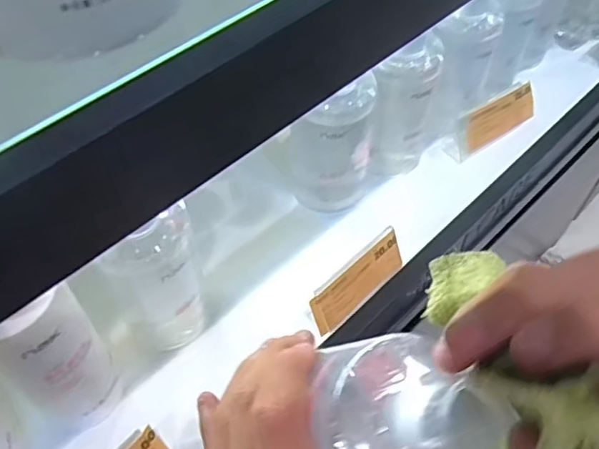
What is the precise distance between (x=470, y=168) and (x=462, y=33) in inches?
4.66

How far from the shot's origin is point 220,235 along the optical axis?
1.533 feet

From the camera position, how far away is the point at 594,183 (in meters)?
0.992

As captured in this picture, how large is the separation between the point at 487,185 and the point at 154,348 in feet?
0.995

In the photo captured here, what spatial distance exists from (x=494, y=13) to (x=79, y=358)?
1.265ft

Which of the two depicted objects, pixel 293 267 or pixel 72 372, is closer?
pixel 72 372

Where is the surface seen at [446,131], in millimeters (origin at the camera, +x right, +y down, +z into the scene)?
(134, -85, 522)

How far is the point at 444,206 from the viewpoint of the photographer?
0.484 meters

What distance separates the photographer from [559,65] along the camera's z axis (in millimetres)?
594

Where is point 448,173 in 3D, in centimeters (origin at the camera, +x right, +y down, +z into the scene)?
(13.1, -4.5, 50.2)

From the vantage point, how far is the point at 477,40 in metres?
0.455

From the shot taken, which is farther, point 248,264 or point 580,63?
point 580,63

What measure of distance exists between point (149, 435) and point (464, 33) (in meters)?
0.367

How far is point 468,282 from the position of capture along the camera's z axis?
8.51 inches

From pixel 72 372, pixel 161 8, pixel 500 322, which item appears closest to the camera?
pixel 500 322

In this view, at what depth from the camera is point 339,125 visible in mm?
403

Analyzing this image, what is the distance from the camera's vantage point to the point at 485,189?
492 mm

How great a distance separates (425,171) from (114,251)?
0.933ft

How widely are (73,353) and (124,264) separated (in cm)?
5.7

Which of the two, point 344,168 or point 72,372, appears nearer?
point 72,372

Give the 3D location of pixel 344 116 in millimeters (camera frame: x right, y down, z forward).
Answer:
(32, -76, 404)

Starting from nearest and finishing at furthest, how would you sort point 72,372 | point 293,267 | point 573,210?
point 72,372 < point 293,267 < point 573,210

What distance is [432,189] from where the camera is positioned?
49.4 cm
